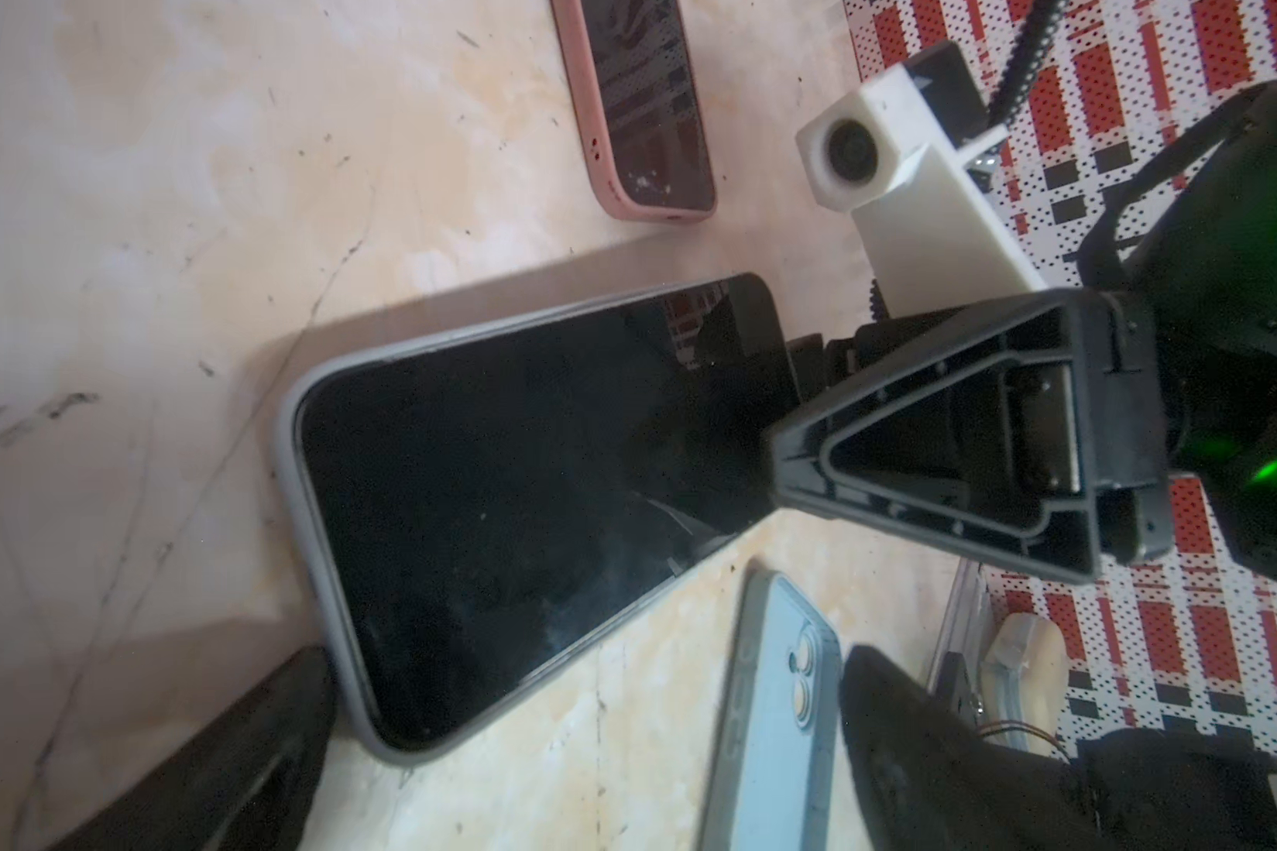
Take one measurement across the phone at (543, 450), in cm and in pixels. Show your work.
Actual size ~ 7.4 cm
Edge pixels: (507, 322), (596, 639)
Apparent size = sqrt((596 - 507)**2 + (639 - 322)**2) = 329 px
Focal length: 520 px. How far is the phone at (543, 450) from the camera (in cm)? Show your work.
Distance from the camera = focal length * actual size / apparent size = 520 * 7.4 / 329 = 11.7 cm
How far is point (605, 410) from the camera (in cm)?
13.8
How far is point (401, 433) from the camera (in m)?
0.105
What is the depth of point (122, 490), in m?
0.083
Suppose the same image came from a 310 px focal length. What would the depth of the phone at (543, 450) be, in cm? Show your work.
Distance from the camera = focal length * actual size / apparent size = 310 * 7.4 / 329 = 7.0 cm
